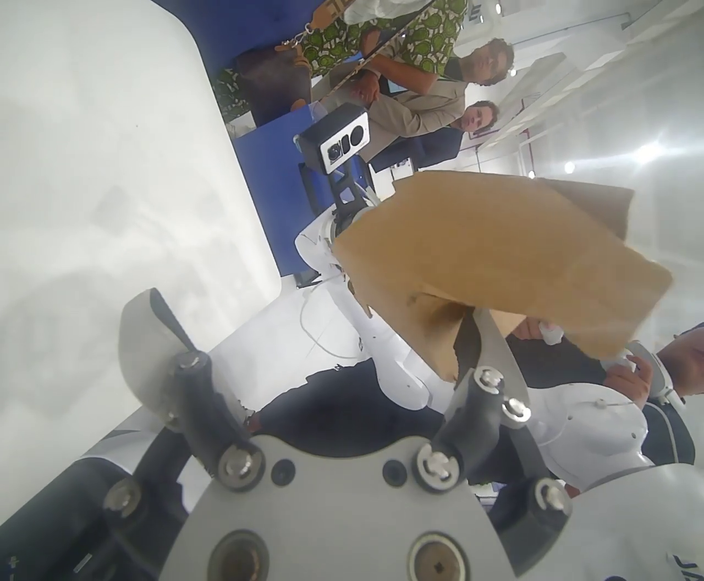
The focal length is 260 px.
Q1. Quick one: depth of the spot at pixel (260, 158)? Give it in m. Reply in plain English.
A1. It's 0.696 m away.

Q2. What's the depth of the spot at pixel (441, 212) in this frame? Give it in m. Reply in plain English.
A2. 0.126 m.

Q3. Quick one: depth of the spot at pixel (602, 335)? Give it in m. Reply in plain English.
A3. Depth: 0.068 m.

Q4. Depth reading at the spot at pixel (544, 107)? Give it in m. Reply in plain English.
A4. 5.217 m from the camera.

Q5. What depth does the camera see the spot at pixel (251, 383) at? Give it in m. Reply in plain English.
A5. I'd say 1.408 m.

